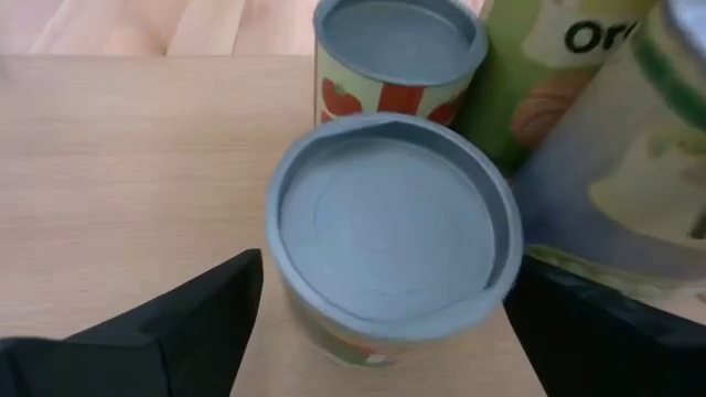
Which is closer: the tomato can near <397, 55>, the sixth can near <392, 237>?

the sixth can

Quick one: depth of the surface at <648, 81>? (Unit: centimeters)

7.5 cm

Looking at this photo, what's the depth of the surface at <391, 103>? (Unit: centimeters)

12.3 cm

Give me the range from the camera to the surface at <195, 104>. (Unit: centimeters)

18.3 cm

Check the photo: how much farther is the surface at <86, 185> than the surface at <453, 193>? (Unit: centimeters)

5.9 cm

